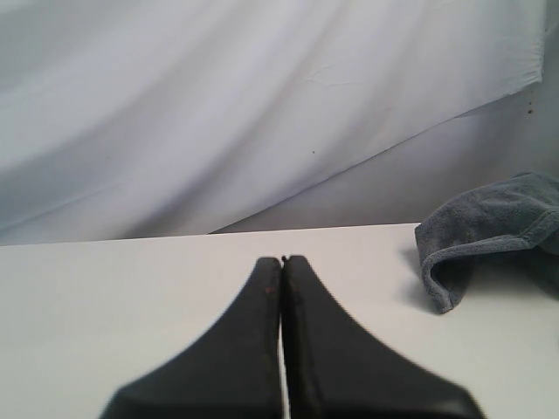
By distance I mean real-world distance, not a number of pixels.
- Euclidean the spot at pixel (x=214, y=249)–the spot at pixel (x=393, y=189): 38.0 cm
- the spot at pixel (x=511, y=222) depth: 36.1 cm
- the spot at pixel (x=548, y=229) z-depth: 33.7 cm
